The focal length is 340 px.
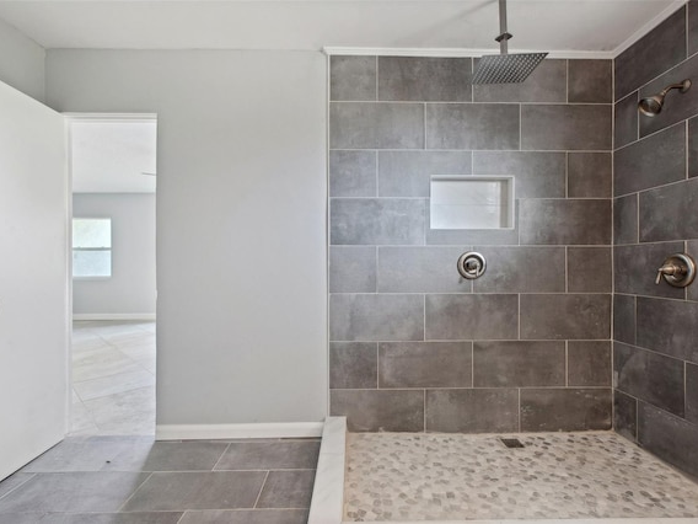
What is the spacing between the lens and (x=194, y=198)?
208cm

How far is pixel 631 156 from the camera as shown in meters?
1.88

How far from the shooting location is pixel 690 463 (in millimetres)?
1548

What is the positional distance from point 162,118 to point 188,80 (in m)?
0.28

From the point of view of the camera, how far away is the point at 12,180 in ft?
5.90

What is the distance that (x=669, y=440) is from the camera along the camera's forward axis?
1.65 meters

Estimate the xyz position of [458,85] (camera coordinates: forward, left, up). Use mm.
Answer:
(2028, -662, 1055)

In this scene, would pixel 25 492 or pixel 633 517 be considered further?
pixel 25 492

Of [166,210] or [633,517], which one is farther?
[166,210]

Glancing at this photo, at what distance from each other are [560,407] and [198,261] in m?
2.35

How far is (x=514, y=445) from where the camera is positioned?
1.89 m

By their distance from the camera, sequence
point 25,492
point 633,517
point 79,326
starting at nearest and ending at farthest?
1. point 633,517
2. point 25,492
3. point 79,326

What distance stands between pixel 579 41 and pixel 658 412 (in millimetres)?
2072

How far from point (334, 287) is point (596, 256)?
5.20 feet

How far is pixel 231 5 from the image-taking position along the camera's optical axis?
5.68ft

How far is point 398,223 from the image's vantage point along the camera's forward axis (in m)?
2.03

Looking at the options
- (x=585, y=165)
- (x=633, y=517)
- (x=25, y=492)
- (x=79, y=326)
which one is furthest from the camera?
(x=79, y=326)

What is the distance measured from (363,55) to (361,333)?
5.46 ft

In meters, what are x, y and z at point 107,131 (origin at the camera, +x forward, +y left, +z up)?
(3.60, 2.48, 1.35)

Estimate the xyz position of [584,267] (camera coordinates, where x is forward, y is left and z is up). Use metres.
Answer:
(2.01, -1.42, -0.03)

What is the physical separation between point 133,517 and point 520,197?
249cm

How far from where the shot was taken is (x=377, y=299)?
6.73 feet

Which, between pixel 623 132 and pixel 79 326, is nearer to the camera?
pixel 623 132
